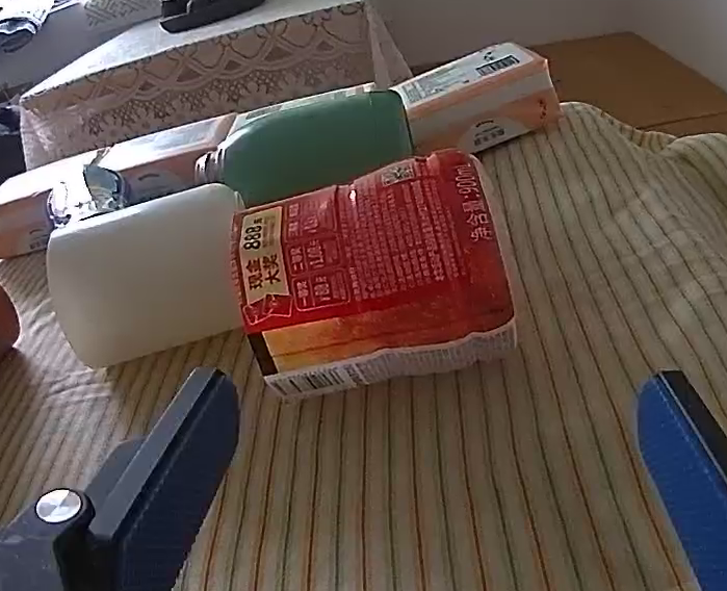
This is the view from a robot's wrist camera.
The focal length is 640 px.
- Please compute the straight-line distance between point column 59, row 206 and point column 80, row 413.
(1) 141mm
(2) 69mm
- (1)
- If I'm looking through this camera, how far away is point column 548, row 223?
(1) 493mm
(2) 324mm
- (2)
- Estimate the distance that separates point column 378, row 21 and point column 134, row 23.
(1) 965mm
(2) 490mm
- (1)
- Give me the depth of point column 378, row 21.
(1) 999mm
(2) 530mm
(3) 149mm
(4) 281mm
- (1)
- Is point column 33, row 4 nearer to the camera than point column 59, row 206, or the other way round?
(1) point column 33, row 4
(2) point column 59, row 206
- (2)
- Could you estimate how far point column 134, row 23 is from the camera?
(1) 1616mm
(2) 2989mm
- (1)
- Quick one: depth of point column 80, row 413?
(1) 174mm
(2) 289mm
- (2)
